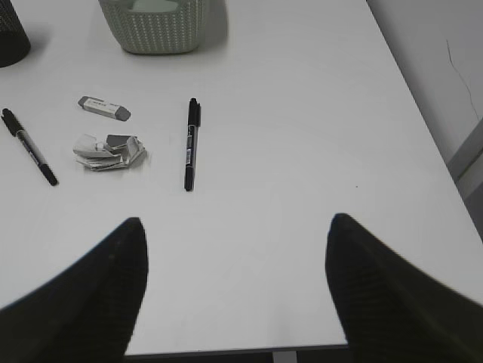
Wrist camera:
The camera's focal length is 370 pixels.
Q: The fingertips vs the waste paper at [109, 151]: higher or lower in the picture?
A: lower
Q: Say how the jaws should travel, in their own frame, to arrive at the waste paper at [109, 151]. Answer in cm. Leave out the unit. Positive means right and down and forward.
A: -13.2, 7.3, 26.7
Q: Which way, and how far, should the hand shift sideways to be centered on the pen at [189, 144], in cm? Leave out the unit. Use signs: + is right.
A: -5.2
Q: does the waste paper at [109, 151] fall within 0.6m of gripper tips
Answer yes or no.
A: yes
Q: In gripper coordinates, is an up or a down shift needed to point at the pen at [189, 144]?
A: down
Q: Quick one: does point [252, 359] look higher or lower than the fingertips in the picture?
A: lower
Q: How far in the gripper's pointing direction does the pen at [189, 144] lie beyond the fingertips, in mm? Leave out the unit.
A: 301
